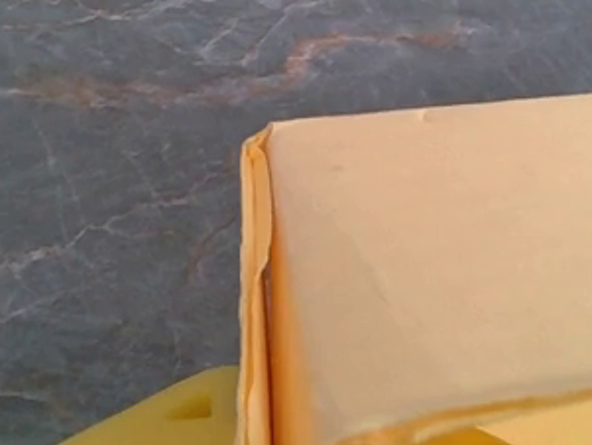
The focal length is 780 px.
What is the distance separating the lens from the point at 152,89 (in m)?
0.222

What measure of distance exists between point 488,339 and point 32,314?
5.42 inches

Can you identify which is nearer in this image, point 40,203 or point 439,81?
point 40,203

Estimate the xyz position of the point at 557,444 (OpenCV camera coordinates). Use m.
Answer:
(0.039, 0.033, 0.121)

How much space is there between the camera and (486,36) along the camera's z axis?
0.295 m

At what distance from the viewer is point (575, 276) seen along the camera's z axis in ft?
0.219

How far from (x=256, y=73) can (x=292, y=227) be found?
17.6 centimetres

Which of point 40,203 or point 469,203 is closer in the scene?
point 469,203

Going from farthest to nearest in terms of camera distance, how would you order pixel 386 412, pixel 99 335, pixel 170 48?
pixel 170 48
pixel 99 335
pixel 386 412

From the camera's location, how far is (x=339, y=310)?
0.065 m

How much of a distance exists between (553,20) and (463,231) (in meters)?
0.279

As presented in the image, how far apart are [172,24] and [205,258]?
0.081 metres

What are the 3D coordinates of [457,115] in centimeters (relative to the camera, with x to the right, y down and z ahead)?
(1.7, -1.1, 8.1)

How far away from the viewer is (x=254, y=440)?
0.066m

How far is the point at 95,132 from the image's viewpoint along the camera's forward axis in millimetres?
207

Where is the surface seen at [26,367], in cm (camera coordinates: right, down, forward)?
(-5.9, 3.1, 17.2)

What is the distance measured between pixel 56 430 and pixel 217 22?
0.443 feet

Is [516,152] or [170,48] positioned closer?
[516,152]

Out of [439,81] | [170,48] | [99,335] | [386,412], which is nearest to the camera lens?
[386,412]

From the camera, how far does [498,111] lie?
8.1cm

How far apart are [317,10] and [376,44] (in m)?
0.024

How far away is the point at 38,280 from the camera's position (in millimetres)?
182

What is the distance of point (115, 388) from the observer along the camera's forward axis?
0.177 m
